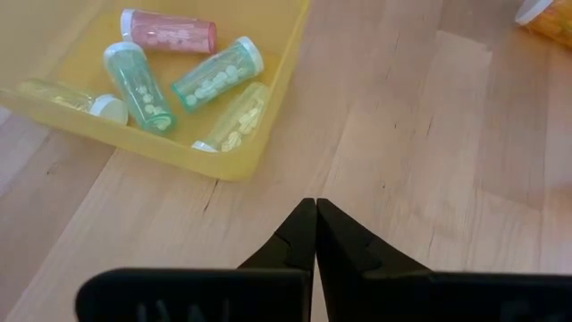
Prompt: Would you say the pink vial at pixel (x=170, y=32) sits under 10 centimeters away from the camera?
Response: No

Prompt: At what distance from the camera does the spot at pixel (x=363, y=74) appear?
Response: Approximately 23.1 centimeters

Prompt: Where along the depth axis is the spot at pixel (x=163, y=64), counting from the camera?
Response: Approximately 22.5 centimeters

Prompt: is the spot at pixel (x=26, y=275) closer than 7 centimeters to the camera
Response: No

